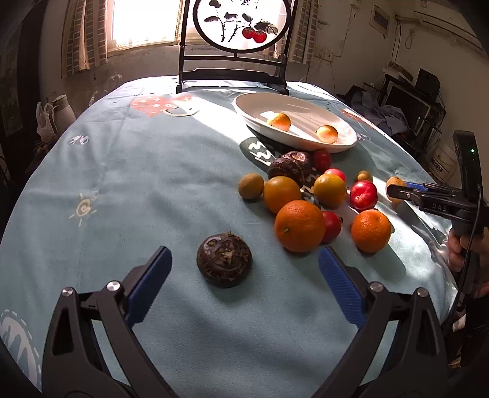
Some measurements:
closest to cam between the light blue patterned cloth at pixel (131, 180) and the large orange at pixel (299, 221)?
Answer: Closer: the large orange
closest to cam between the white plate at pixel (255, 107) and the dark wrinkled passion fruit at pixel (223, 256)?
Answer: Closer: the dark wrinkled passion fruit
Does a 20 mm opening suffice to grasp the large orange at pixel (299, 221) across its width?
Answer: nope
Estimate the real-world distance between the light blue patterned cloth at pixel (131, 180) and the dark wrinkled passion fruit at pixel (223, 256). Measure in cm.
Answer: Just about 14.8 cm.
